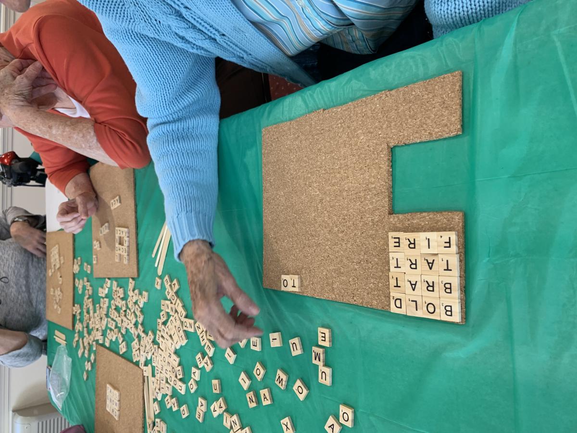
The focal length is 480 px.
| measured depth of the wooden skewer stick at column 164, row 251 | 101 centimetres. |
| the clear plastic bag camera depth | 148 centimetres. |
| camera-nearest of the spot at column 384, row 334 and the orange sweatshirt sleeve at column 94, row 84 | The spot at column 384, row 334. |
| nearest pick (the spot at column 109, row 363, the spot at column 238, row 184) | The spot at column 238, row 184. |
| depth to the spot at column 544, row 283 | 51 centimetres. |
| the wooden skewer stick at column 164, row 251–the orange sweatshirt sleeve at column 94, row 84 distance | 36 centimetres. |
